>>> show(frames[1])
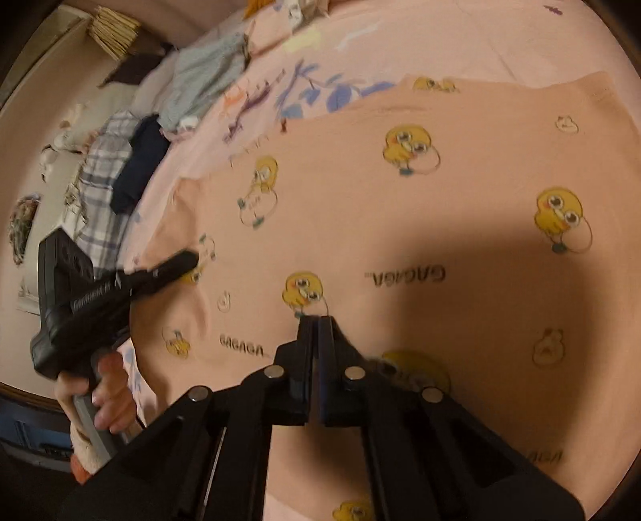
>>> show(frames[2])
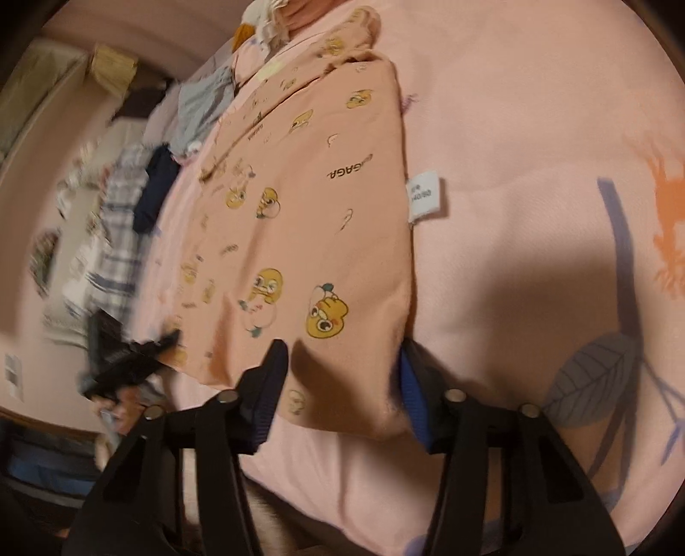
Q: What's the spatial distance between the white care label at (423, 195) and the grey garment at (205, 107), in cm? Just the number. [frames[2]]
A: 67.2
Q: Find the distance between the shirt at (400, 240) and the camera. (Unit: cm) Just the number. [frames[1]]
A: 10.0
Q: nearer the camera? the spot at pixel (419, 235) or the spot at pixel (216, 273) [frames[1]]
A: spot at pixel (419, 235)
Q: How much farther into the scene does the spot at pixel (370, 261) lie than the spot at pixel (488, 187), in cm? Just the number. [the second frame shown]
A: 2.4
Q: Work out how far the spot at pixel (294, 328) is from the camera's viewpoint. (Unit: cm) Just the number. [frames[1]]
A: 12.2
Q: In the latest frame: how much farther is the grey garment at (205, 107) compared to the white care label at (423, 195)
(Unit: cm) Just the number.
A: 38.1
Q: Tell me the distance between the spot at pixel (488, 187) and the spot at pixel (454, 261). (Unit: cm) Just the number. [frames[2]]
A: 3.5
